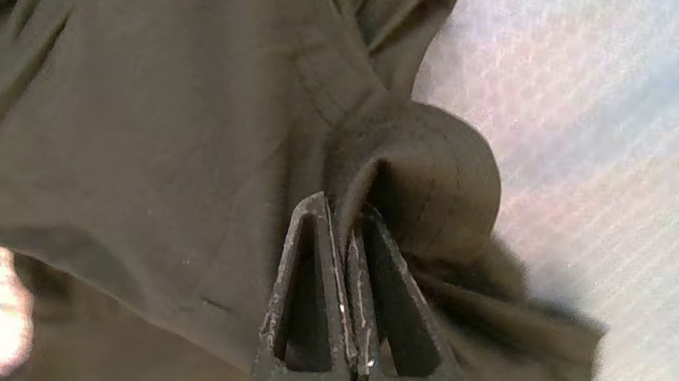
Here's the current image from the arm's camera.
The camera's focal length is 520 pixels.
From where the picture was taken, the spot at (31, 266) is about 0.195 meters away.
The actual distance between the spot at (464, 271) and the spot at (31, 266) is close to 0.168 meters.
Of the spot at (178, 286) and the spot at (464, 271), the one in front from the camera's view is the spot at (178, 286).
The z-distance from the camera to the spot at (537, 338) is 0.190 meters.
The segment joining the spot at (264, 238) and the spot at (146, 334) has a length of 0.085 meters.
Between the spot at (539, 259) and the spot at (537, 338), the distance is 0.042 meters.
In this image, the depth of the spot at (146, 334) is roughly 0.201 meters.
